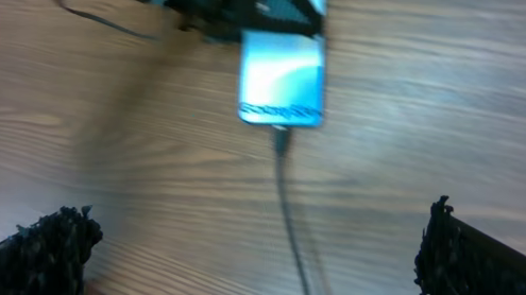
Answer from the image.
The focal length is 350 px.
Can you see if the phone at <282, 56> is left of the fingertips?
no
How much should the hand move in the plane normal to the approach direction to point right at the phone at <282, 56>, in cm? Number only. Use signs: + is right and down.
1.9, 2.0
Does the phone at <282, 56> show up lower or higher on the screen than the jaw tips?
higher
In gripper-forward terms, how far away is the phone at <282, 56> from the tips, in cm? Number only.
22.8
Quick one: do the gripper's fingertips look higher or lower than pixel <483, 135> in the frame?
lower
